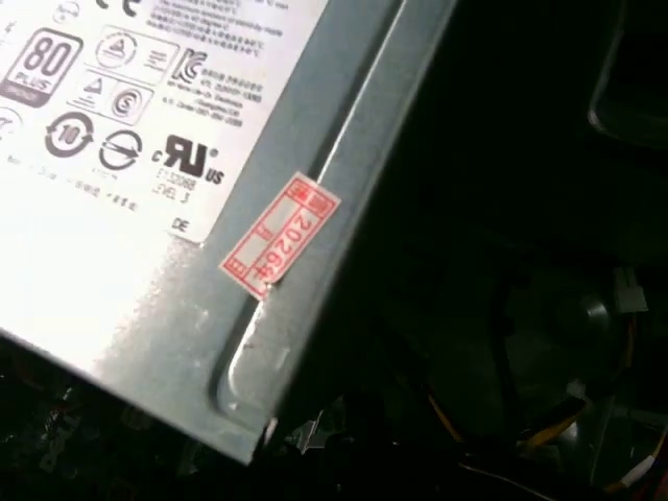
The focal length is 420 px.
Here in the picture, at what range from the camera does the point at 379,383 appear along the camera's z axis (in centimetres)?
18.5

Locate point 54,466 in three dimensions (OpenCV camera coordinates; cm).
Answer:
(-12.2, 9.1, 18.0)

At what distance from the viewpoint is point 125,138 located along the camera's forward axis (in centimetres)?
5.4

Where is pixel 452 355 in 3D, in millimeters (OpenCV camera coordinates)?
(55, 44, 188)

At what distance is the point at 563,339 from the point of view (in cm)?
18.6

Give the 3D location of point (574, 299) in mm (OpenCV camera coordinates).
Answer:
(112, 19, 190)

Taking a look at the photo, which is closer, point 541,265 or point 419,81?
point 419,81

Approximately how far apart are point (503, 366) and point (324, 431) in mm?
84

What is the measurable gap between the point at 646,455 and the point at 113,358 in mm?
202

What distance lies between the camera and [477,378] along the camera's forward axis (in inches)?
7.25

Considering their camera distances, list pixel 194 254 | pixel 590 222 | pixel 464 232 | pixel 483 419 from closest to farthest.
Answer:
1. pixel 194 254
2. pixel 590 222
3. pixel 483 419
4. pixel 464 232

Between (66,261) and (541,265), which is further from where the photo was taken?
(541,265)

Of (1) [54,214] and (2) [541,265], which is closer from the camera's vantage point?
(1) [54,214]

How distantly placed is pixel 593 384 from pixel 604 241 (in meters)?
0.059

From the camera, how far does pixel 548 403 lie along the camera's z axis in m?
0.180

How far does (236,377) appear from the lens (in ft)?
0.146

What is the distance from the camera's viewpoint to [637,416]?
0.548ft

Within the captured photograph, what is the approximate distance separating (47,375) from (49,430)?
0.080ft

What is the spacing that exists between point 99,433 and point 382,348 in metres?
0.131

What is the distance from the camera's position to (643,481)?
12.5 cm

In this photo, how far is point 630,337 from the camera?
17.1 cm

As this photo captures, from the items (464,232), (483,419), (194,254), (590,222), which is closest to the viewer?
(194,254)

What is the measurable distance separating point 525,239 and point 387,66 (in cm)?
16.4
